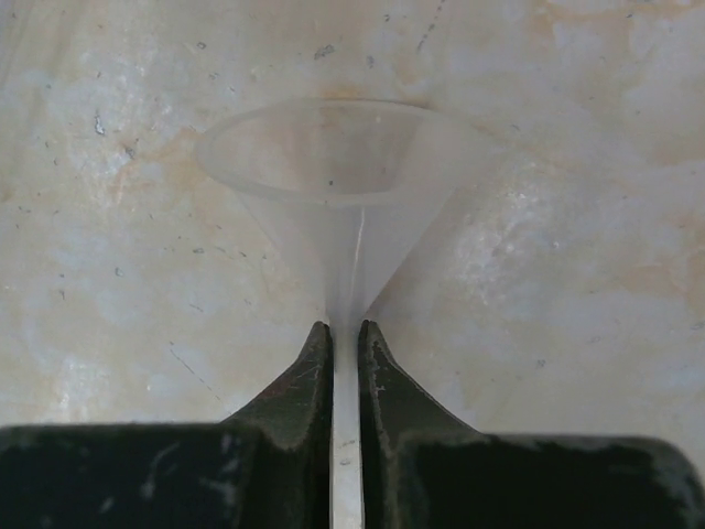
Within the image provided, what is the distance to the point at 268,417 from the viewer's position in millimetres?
78

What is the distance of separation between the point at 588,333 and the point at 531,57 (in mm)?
87

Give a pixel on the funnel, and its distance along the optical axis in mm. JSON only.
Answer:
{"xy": [337, 177], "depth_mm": 144}

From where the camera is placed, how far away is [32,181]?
0.499 ft

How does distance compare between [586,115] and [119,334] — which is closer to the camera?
[586,115]

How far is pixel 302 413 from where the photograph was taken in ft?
0.263

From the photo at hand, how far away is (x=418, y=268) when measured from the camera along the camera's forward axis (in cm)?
15.0

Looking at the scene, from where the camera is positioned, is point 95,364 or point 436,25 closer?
point 436,25

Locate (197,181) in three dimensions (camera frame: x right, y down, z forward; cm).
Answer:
(-4.8, -2.6, 14.8)

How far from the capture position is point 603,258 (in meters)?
0.145

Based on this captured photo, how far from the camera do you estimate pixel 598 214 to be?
0.463 feet

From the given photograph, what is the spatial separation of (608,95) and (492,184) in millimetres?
40

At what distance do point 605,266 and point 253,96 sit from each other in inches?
4.66

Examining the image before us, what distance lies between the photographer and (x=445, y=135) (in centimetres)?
13.8

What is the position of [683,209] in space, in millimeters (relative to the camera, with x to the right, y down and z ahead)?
(99, -16, 139)

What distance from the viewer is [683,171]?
13.6 centimetres

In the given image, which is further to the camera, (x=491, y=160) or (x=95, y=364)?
(x=95, y=364)

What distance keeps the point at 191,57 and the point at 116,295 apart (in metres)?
0.081
